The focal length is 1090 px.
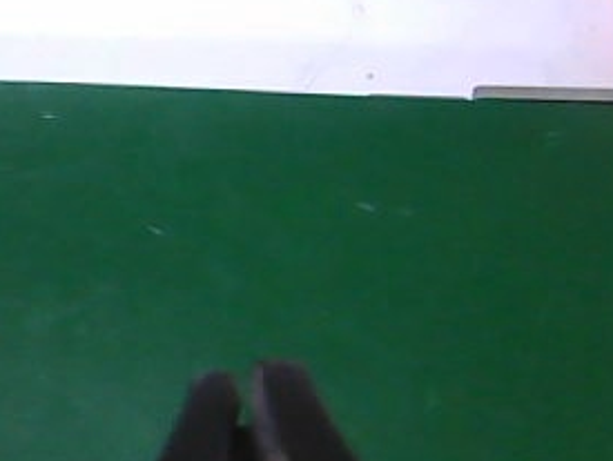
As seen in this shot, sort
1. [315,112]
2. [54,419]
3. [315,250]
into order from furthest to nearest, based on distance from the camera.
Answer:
[315,112], [315,250], [54,419]

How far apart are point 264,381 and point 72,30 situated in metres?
0.355

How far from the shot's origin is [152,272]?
31.3 centimetres

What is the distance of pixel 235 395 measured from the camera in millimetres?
110

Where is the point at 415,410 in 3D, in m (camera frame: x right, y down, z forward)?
(0.028, 0.047, 0.293)

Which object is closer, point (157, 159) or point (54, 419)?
point (54, 419)

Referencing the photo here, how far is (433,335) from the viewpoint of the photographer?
30.3 cm

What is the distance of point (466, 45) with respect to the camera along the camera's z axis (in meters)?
0.433

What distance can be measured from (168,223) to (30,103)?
2.51 inches

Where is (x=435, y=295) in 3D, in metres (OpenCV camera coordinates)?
(0.036, 0.018, 0.308)

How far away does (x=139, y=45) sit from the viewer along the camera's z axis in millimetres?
438

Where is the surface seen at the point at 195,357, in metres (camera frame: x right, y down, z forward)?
(-0.031, 0.035, 0.302)

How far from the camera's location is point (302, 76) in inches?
16.86

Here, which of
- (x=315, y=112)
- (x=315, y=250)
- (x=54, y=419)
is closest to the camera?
(x=54, y=419)

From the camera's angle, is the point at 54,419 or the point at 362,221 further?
the point at 362,221

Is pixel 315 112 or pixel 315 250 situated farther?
pixel 315 112

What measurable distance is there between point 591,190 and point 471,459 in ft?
0.286

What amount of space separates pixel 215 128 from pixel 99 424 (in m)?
0.096

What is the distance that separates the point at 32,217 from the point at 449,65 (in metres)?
0.183

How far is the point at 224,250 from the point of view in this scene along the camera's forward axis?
31.6 cm

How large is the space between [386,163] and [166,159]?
66mm

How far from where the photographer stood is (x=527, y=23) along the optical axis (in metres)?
0.436

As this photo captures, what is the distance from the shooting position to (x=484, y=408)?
0.962 ft
